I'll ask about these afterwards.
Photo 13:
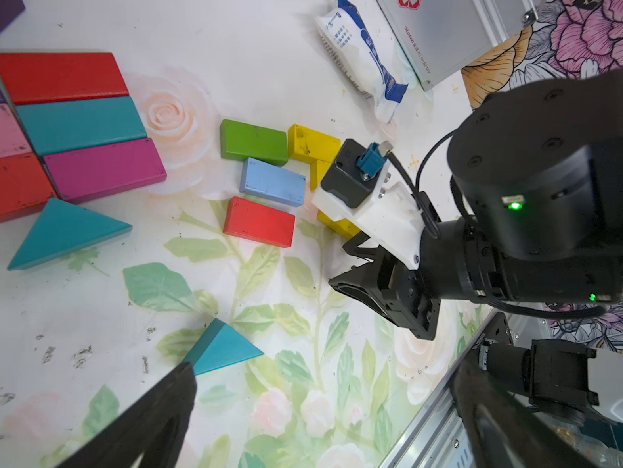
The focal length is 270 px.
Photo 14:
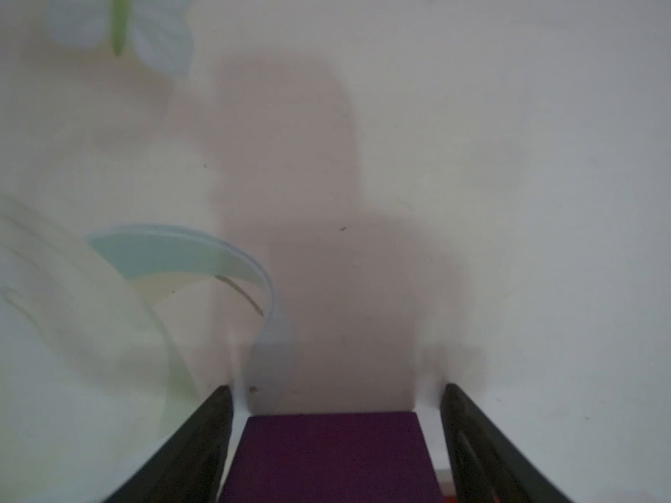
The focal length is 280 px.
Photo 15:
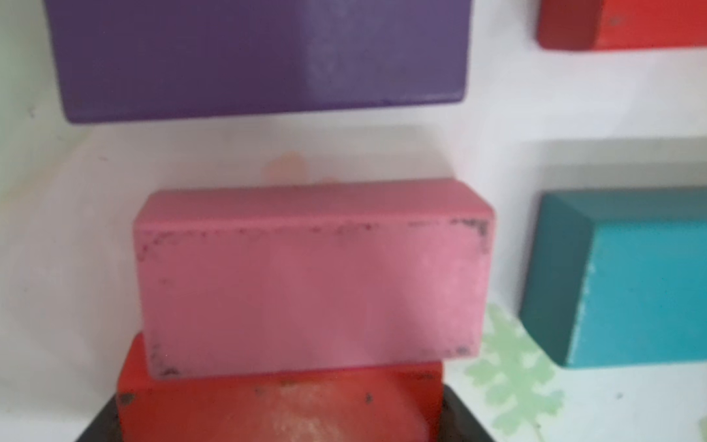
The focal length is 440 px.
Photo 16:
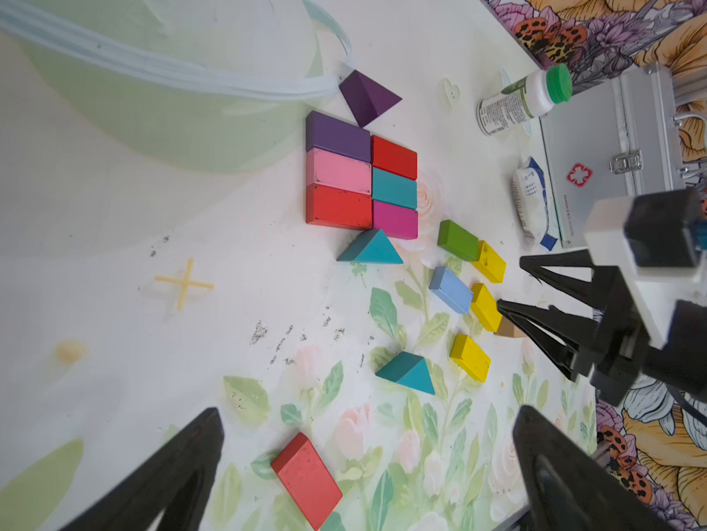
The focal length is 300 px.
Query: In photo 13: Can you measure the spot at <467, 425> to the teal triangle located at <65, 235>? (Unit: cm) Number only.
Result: 21.7
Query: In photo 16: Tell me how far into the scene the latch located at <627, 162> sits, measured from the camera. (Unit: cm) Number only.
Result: 44.4
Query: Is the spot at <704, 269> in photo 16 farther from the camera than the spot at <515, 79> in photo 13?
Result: no
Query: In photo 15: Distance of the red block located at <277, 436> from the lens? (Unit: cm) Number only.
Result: 8.6
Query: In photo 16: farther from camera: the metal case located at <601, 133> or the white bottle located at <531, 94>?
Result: metal case
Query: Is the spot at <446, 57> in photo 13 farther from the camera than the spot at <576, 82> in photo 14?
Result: yes
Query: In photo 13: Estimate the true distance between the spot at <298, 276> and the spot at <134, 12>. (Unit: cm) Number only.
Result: 25.0
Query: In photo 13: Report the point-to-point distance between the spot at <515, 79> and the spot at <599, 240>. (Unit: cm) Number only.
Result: 58.0
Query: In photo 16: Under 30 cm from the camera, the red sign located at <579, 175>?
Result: no
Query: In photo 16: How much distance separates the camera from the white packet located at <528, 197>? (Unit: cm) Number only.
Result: 43.2
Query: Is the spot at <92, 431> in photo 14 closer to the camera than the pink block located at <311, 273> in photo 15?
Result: no
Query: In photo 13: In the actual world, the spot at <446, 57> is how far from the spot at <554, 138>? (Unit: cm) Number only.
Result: 37.8
